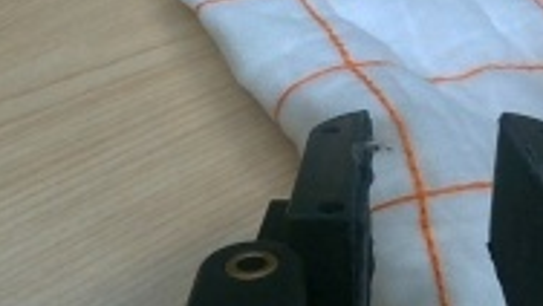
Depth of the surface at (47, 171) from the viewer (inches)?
Approximately 6.9 in.
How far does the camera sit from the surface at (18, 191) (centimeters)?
Roughly 17.3 cm from the viewpoint.
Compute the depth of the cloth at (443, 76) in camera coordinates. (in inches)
7.1 in.
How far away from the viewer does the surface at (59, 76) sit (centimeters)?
19.2 cm from the camera.
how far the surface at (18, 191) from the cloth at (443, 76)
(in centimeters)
~12.0 cm
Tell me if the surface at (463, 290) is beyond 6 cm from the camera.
Yep
